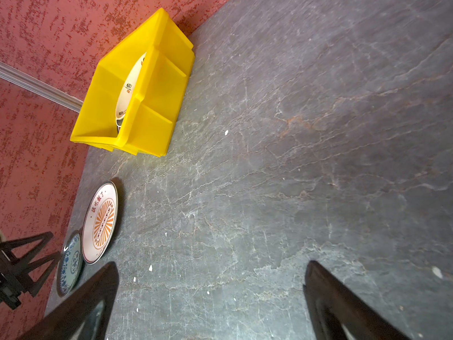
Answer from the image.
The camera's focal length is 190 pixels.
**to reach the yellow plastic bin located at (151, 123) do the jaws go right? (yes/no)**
No.

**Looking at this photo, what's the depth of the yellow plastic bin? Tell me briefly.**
The camera is 338 millimetres from the yellow plastic bin.

